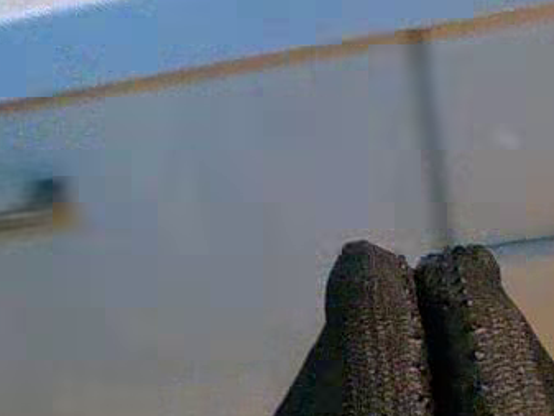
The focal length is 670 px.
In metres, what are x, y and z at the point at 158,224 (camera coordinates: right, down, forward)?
(-0.062, 0.009, 0.363)

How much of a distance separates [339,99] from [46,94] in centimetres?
13.3

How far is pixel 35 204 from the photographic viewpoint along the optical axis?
0.358 m

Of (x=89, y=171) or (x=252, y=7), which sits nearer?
(x=252, y=7)

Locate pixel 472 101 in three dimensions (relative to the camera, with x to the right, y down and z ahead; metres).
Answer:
(0.092, -0.050, 0.303)

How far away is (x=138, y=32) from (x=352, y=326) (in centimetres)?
24.6

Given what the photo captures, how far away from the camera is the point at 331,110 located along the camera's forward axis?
0.314 metres

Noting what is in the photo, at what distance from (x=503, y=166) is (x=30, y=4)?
23.4 cm

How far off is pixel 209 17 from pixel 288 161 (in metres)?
0.081

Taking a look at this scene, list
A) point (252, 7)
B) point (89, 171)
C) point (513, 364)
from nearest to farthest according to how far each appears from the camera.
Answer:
point (513, 364), point (252, 7), point (89, 171)

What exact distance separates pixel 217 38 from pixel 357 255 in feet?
0.720

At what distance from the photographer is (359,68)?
299 mm

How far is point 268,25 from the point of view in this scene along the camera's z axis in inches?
11.27

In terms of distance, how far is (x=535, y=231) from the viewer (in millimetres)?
340

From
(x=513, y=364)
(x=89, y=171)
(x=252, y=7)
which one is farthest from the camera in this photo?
(x=89, y=171)

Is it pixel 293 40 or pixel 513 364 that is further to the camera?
pixel 293 40

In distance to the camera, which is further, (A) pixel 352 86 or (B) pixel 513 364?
(A) pixel 352 86

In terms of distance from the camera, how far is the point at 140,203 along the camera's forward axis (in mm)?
355

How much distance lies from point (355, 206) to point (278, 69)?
0.085 m

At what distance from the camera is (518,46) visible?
281mm

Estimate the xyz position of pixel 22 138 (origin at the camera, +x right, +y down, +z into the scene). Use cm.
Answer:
(-12.1, -3.3, 33.9)

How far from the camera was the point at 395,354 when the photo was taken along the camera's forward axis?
7.0 centimetres

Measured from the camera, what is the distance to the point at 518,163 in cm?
31.9
